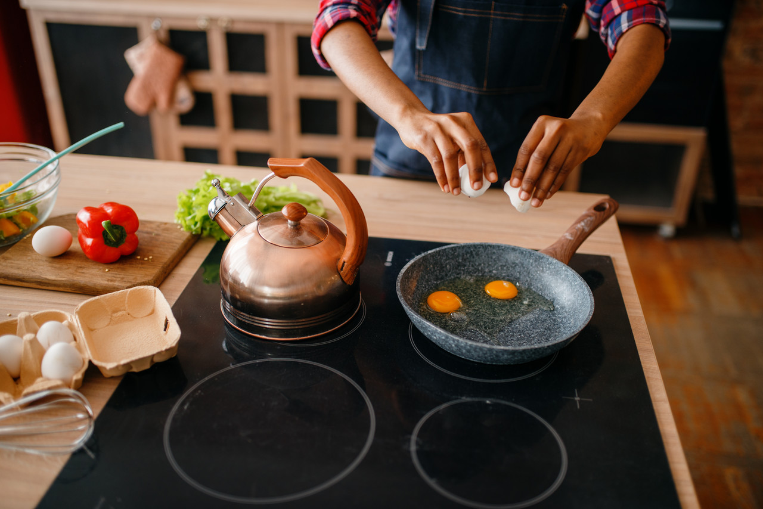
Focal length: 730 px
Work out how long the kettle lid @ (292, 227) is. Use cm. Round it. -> 9 centimetres
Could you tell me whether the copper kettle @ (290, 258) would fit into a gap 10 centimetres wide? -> no
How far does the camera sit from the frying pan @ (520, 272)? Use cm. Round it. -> 100 centimetres
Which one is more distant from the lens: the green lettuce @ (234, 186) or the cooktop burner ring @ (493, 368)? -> the green lettuce
